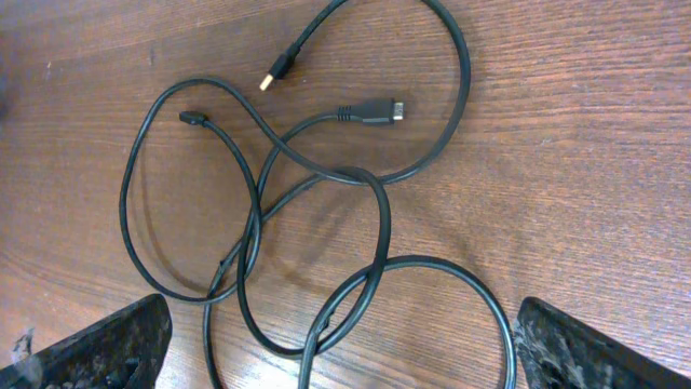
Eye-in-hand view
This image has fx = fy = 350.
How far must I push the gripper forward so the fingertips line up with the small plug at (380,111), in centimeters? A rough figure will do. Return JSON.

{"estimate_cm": 14}

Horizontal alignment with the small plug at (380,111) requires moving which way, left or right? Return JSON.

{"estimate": "right"}

